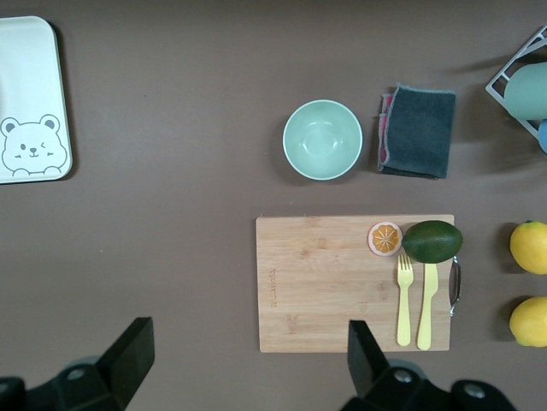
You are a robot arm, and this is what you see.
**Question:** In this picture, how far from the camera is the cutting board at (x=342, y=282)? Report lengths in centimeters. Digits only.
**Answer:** 56.1

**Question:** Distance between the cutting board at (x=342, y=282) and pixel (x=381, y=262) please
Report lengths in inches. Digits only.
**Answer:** 2.9

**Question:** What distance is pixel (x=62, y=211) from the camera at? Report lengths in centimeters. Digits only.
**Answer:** 58.2

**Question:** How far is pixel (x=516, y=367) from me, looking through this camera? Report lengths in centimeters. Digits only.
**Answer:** 58.0

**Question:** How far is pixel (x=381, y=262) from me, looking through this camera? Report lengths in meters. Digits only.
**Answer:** 0.553

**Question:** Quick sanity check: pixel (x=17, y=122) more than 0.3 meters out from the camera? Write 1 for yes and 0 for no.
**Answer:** 1

